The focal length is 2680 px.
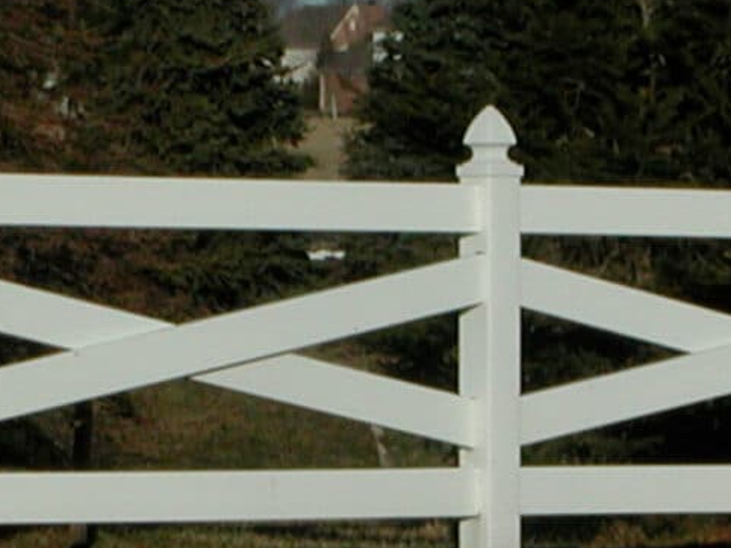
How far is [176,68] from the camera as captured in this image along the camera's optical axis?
108 feet

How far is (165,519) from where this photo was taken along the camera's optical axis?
10.1m

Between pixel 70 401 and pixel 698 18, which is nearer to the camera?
pixel 70 401

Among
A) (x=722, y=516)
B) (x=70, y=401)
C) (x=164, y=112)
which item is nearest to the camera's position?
(x=70, y=401)

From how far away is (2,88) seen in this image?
1417 centimetres

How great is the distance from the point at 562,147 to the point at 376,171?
15.5 meters

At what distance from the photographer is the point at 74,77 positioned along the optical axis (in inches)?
589

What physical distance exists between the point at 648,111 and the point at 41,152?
3.22 metres

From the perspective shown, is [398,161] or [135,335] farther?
[398,161]

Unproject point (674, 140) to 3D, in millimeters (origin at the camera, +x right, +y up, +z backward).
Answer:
(1657, 719, -14404)

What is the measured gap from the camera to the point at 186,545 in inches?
502

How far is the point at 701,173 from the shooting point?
14.4 meters

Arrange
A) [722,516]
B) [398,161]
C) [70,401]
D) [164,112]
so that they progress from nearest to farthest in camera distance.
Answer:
1. [70,401]
2. [722,516]
3. [398,161]
4. [164,112]

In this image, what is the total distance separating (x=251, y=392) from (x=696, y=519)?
4.75 metres

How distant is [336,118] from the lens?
71916mm

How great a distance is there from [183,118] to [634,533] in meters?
19.0

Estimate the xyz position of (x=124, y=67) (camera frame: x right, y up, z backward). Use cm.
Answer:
(-204, 175, -2293)

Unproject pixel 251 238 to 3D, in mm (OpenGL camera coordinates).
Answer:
(-1118, 349, -26511)

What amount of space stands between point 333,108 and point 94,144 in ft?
201

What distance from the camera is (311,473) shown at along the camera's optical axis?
33.8ft

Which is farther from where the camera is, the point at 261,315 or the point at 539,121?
the point at 539,121

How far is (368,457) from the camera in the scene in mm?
22427

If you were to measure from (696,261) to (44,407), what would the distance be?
5.24 metres
